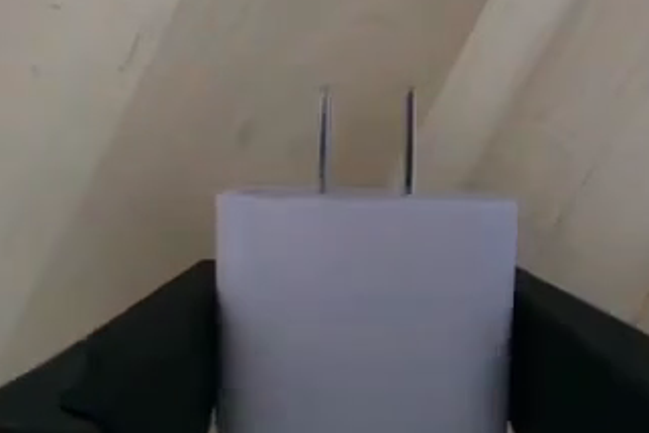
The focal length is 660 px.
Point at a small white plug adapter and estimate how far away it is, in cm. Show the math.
Pixel: (364, 312)
Edge pixels: (220, 349), (507, 362)
Span in the image = sqrt((507 - 220)^2 + (362 - 349)^2) = 287 px
Physical span: about 3.9 cm
Depth = focal length * physical span / span in the image = 660 * 3.9 / 287 = 9.0 cm
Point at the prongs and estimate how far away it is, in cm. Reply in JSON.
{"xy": [409, 146], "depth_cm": 10.7}
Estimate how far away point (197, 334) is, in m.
0.084
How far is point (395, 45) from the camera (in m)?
0.108
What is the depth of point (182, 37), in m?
0.112
